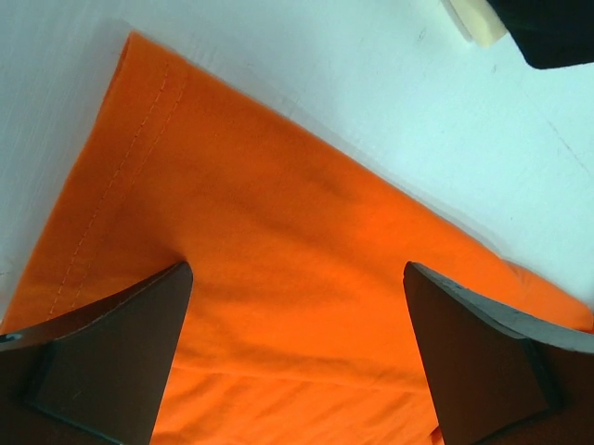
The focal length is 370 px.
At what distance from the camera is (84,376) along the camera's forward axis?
0.08 meters

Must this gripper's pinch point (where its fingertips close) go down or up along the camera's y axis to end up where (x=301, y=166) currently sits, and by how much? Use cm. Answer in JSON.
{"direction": "up", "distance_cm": 4.2}

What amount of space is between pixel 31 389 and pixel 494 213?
9.55 inches

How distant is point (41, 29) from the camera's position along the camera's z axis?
9.7cm

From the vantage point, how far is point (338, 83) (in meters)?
0.14

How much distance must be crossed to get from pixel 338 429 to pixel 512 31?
0.27m

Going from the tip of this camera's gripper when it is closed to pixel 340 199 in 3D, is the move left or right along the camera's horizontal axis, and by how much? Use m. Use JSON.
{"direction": "right", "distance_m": 0.020}

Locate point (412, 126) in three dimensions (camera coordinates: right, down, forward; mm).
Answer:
(53, -47, 169)

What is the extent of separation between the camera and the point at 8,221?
115mm

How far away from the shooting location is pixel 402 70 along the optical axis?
6.01 inches

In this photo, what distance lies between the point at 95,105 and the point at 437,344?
5.10 inches

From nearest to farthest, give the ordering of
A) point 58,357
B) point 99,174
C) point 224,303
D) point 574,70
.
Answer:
point 58,357 < point 99,174 < point 224,303 < point 574,70

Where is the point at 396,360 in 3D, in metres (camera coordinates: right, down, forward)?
(0.069, 0.093, 0.256)

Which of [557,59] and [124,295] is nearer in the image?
[124,295]

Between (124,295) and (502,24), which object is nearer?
(124,295)

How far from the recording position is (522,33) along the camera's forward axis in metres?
0.13

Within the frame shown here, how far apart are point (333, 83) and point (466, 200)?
0.12 metres

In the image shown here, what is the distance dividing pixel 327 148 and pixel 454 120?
0.07 meters

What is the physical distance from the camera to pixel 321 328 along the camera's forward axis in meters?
0.20

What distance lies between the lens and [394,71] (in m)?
0.15

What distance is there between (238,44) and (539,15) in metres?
0.10

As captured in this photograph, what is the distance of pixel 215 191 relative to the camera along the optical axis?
0.14 m

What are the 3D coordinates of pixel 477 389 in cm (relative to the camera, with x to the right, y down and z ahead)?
(4.4, 4.0, 8.8)

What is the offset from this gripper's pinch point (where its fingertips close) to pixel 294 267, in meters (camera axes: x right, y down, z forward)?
(0.000, 0.001, 0.023)

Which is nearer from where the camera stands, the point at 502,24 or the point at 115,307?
the point at 115,307

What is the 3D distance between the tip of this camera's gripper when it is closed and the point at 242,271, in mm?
26

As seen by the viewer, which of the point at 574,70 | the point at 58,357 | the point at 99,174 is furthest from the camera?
the point at 574,70
